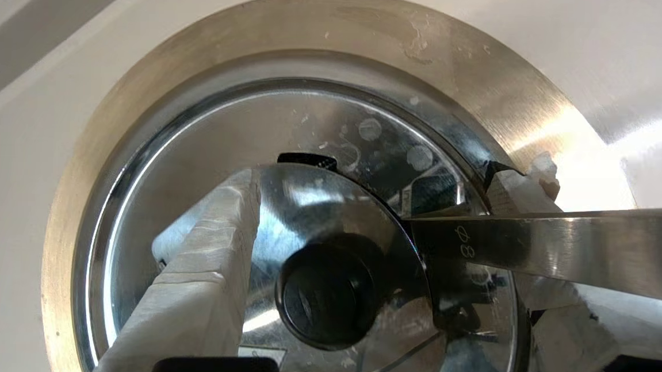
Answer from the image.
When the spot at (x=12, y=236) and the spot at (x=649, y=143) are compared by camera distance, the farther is the spot at (x=12, y=236).
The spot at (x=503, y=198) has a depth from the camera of eight centimetres.
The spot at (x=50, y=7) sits nineteen centimetres from the camera.
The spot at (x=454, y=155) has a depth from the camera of sixteen centimetres.
